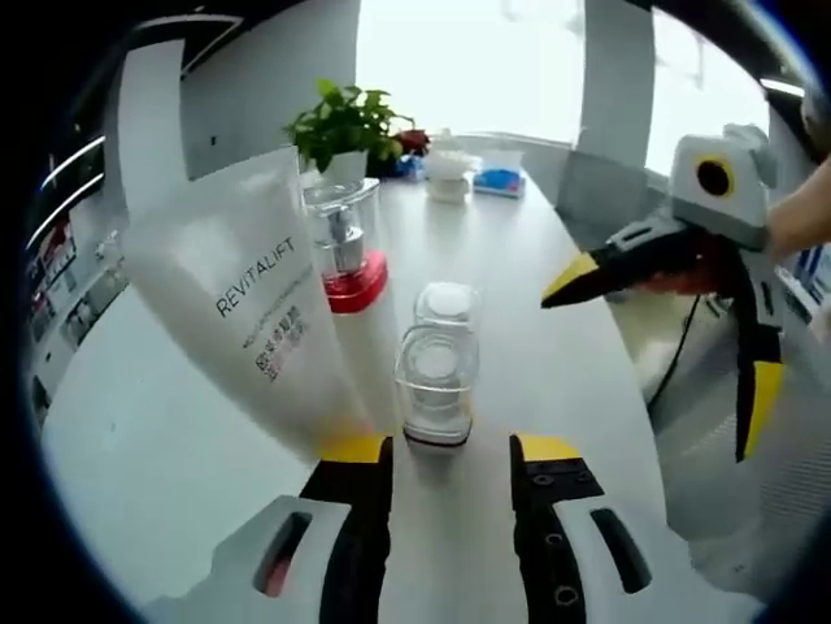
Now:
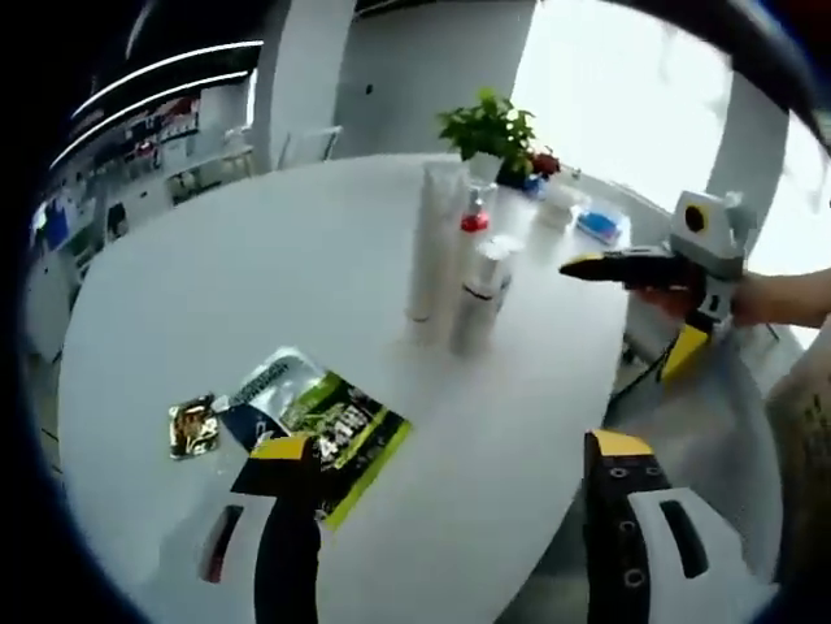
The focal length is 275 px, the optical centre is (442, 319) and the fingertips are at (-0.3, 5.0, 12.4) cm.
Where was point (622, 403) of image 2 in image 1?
[662, 398]
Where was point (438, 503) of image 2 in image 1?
out of view
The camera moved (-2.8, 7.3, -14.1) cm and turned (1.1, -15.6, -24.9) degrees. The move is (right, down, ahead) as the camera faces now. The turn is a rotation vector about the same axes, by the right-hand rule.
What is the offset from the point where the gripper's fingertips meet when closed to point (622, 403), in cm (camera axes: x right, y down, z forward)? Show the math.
In image 1: (662, 398)
Lens distortion: too large to triangulate
Depth ≈ 26.7 cm
Right of the camera ≈ 21.6 cm
Down from the camera ≈ 10.1 cm
From the fingertips = (right, down, depth) - fingertips = (21.6, 10.1, 26.7) - (-0.3, 5.0, 12.4) = (21.9, 5.1, 14.3) cm
Would closing now pinch that exact spot? no
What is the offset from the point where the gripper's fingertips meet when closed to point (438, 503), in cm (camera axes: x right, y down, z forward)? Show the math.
In image 1: out of view, so can't triangulate
Depth ≈ 18.1 cm
Right of the camera ≈ -0.3 cm
Down from the camera ≈ 14.5 cm
From the fingertips = (right, down, depth) - fingertips = (-0.3, 14.5, 18.1) - (-0.3, 5.0, 12.4) = (0.0, 9.5, 5.7) cm
Would closing now pinch that exact spot? no
